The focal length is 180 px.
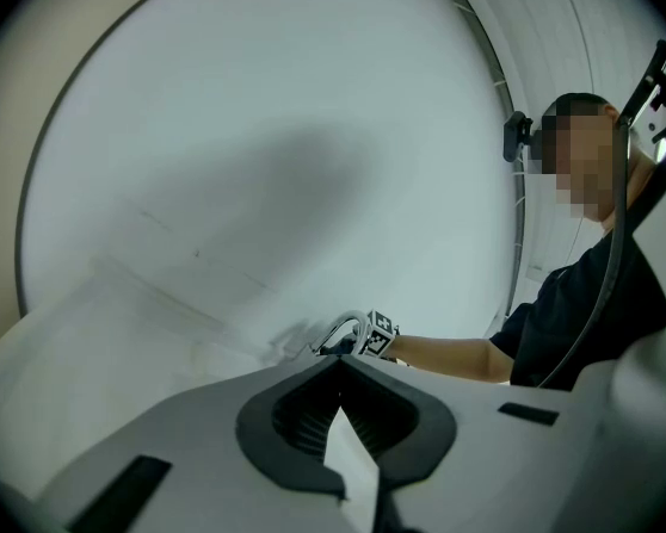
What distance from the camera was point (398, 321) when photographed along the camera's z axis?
0.693 m

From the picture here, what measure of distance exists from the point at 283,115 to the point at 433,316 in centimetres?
103.0

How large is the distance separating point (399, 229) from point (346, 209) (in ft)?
0.684

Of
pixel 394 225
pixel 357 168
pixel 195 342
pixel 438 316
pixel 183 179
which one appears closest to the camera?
pixel 183 179

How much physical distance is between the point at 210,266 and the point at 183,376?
222 mm

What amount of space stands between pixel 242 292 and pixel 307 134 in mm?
372

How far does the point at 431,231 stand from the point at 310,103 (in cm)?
58.7

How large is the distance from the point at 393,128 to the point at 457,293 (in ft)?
3.172

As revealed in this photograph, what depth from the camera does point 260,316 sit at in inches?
16.22

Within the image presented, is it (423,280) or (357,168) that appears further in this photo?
(423,280)

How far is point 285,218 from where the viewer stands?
0.373 m

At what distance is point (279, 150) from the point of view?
320 mm

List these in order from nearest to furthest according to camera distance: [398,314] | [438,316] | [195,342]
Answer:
[195,342] → [398,314] → [438,316]

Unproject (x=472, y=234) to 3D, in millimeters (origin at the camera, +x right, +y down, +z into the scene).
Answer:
(780, -183, 854)

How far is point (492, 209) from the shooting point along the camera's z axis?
954 millimetres

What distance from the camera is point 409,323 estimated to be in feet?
2.453

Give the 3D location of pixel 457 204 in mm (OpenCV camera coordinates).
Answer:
(565, -284, 697)

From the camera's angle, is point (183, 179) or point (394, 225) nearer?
point (183, 179)

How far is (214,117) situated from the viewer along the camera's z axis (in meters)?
0.239

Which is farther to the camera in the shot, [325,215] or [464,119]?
[464,119]

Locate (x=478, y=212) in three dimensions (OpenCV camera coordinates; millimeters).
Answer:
(823, -309, 837)

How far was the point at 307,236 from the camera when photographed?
0.408 m

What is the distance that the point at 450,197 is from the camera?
653mm
